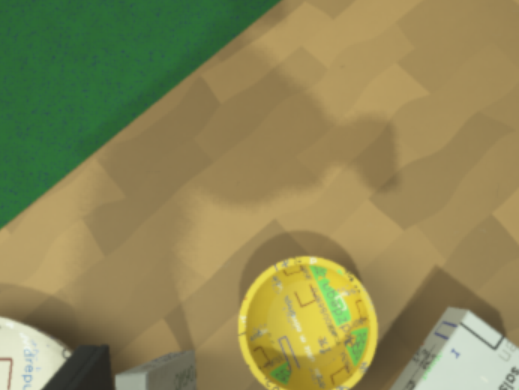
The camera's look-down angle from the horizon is 76°.
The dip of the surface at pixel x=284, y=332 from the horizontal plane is 0°.
